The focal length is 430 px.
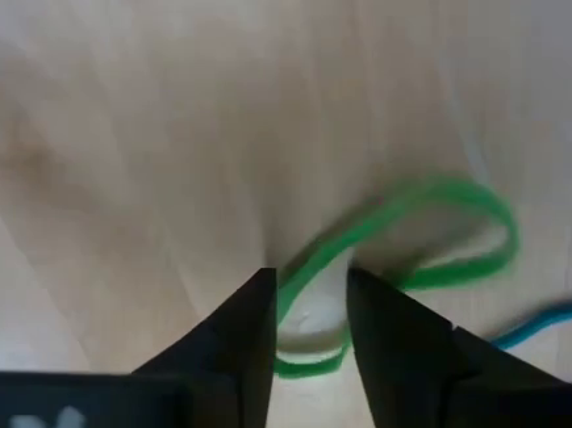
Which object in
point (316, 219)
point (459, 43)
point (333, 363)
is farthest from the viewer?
point (333, 363)

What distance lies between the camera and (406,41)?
0.080 metres

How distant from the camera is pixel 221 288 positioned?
0.116 meters

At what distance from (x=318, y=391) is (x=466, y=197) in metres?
0.076

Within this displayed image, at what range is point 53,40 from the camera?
87 mm

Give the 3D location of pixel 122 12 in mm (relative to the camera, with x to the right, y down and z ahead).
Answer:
(-33, -40, 83)

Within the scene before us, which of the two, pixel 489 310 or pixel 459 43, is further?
pixel 489 310

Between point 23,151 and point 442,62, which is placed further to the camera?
point 23,151

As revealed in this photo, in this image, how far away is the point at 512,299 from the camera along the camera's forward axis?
10.6 cm

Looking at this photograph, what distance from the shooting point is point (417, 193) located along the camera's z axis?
95 millimetres

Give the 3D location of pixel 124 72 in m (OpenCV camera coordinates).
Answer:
(-0.035, -0.030, 0.089)

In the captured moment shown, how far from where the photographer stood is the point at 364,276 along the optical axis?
101mm

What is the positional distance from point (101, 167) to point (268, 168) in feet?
0.136

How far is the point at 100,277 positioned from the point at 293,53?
83 mm

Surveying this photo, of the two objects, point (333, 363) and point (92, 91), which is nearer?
point (92, 91)

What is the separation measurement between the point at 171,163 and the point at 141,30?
0.096 ft

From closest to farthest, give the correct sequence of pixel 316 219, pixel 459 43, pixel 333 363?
pixel 459 43 → pixel 316 219 → pixel 333 363

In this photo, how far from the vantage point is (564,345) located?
111 millimetres

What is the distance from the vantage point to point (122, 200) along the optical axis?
10.6 centimetres

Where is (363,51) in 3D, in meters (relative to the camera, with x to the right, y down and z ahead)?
(0.015, -0.031, 0.082)

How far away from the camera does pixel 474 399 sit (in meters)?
0.053

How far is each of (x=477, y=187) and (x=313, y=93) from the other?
0.132 ft

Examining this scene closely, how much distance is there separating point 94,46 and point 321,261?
71 mm
